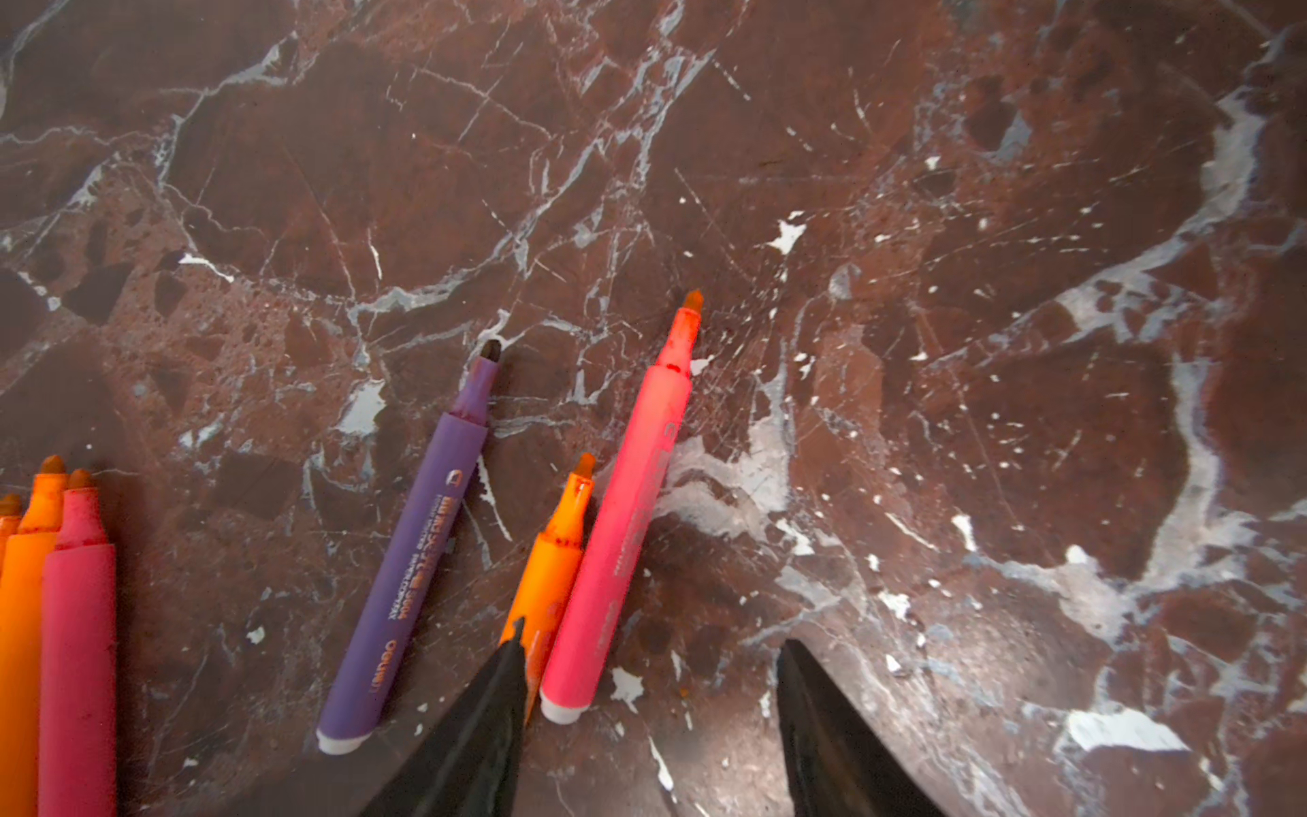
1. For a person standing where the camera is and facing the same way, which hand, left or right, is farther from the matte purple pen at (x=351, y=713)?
Right.
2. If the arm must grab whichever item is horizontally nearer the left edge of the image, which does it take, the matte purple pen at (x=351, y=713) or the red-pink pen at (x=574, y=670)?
The matte purple pen.
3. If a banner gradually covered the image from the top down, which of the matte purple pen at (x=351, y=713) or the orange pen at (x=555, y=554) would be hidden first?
The orange pen.
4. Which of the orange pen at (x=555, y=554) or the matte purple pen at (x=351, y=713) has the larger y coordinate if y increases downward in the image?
The matte purple pen.
